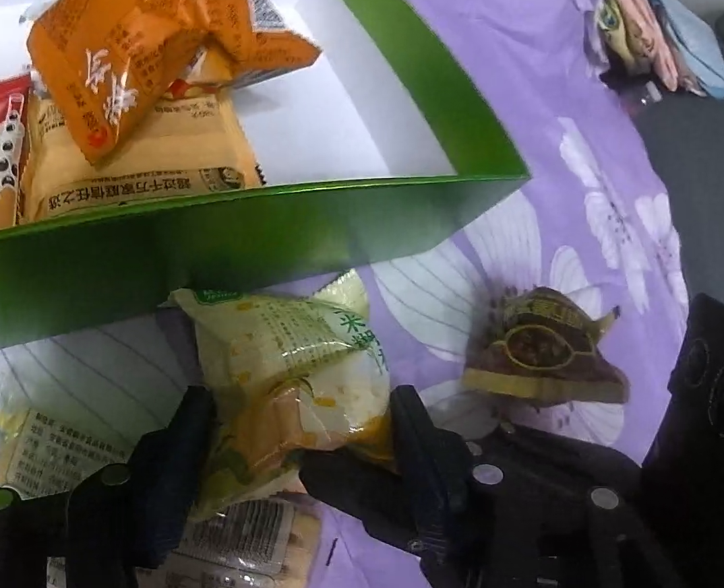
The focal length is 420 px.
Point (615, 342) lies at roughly 30.3 cm from the camera.
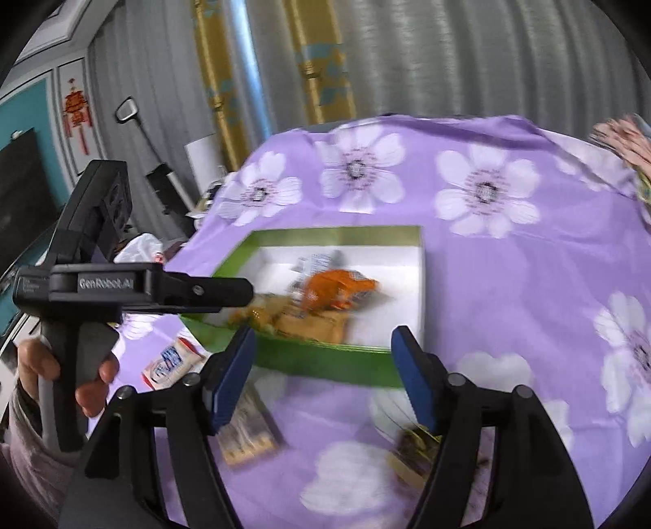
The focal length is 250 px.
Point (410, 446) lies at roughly 13.2 cm from the camera.
